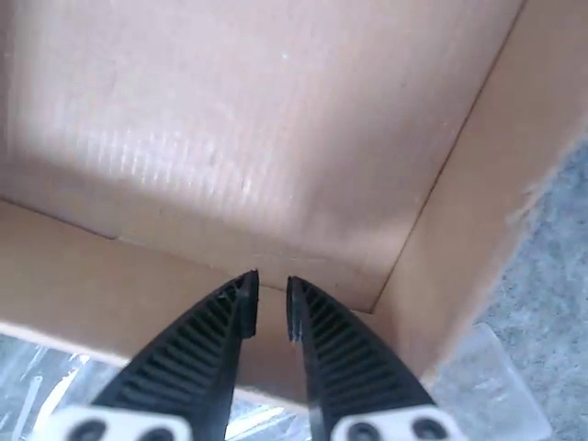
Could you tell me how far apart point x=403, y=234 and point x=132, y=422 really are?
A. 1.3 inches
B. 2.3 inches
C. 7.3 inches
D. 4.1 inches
D.

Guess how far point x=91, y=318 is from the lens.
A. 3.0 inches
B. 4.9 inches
B.

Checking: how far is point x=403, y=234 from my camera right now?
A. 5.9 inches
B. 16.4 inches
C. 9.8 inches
A.

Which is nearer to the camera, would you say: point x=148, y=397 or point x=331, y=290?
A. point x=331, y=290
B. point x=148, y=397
B.

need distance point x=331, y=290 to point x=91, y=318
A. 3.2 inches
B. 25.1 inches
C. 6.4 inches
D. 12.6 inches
A.

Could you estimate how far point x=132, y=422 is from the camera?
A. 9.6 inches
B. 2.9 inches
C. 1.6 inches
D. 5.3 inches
B.

